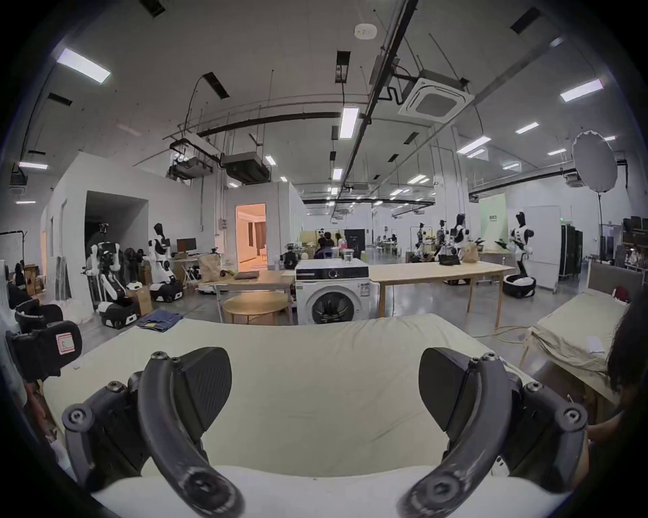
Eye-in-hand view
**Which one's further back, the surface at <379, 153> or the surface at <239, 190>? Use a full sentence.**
Depth comparison of the surface at <379, 153> and the surface at <239, 190>: the farther is the surface at <379, 153>.

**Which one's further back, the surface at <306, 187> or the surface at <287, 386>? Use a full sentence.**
Depth comparison of the surface at <306, 187> and the surface at <287, 386>: the farther is the surface at <306, 187>.

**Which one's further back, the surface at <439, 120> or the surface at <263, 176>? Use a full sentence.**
Depth comparison of the surface at <439, 120> and the surface at <263, 176>: the farther is the surface at <263, 176>.

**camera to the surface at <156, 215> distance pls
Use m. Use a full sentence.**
In this image, the depth of the surface at <156, 215> is roughly 3.69 meters.

